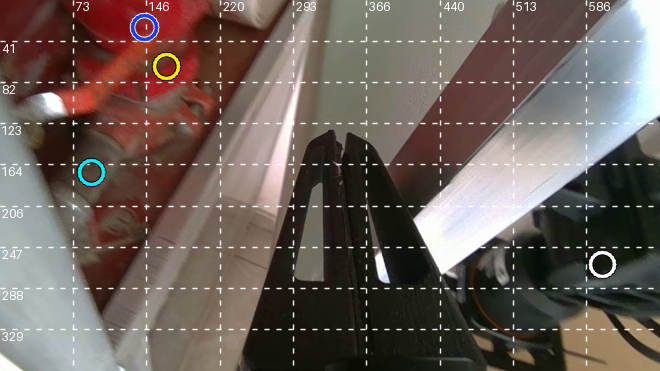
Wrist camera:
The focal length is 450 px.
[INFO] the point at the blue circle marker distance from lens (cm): 28.9
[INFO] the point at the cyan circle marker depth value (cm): 33.3
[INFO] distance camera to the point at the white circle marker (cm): 30.3
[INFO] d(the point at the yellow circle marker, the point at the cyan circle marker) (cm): 10.1
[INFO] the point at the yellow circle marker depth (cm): 33.9
